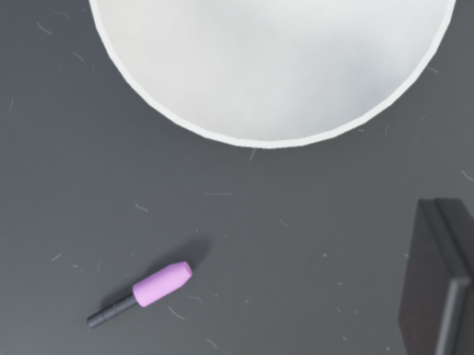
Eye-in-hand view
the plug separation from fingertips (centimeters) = 23
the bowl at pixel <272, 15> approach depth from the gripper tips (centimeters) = 23
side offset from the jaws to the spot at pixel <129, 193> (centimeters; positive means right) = -6
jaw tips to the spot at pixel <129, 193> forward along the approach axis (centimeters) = 20
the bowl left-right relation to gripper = right
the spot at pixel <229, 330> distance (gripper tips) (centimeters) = 24
